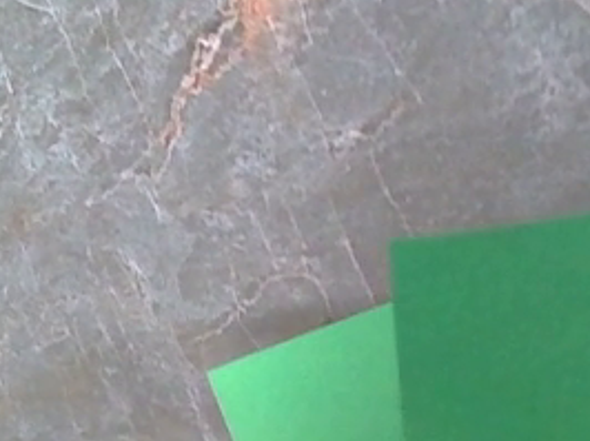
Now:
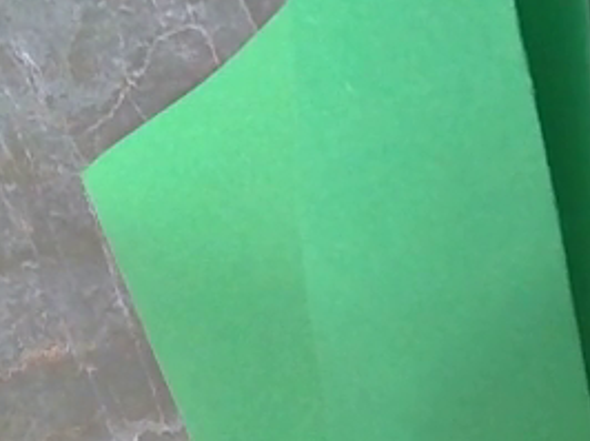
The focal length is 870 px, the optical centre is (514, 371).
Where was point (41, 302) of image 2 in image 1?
out of view
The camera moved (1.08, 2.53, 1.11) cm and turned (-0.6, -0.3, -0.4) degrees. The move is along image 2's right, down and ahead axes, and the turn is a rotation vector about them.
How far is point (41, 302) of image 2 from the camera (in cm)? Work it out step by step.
Same point in image 1: out of view, so can't triangulate
Depth by eye: about 13.2 cm
